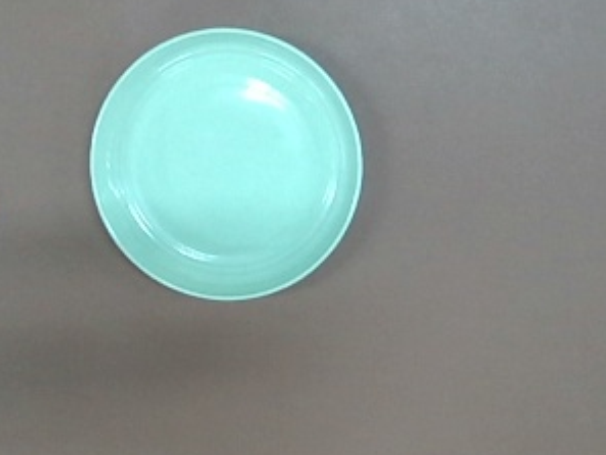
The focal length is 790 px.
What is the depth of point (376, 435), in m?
0.630
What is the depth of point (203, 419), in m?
0.632
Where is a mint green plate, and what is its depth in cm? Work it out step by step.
Position in the image: (227, 141)
Edge pixels: (90, 164), (362, 164)
Span in the image = 362 - 90 = 272 px
True span ≈ 19.8 cm
Distance = focal length * true span / span in the image = 790 * 19.8 / 272 = 57.5 cm
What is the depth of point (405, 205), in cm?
60.1
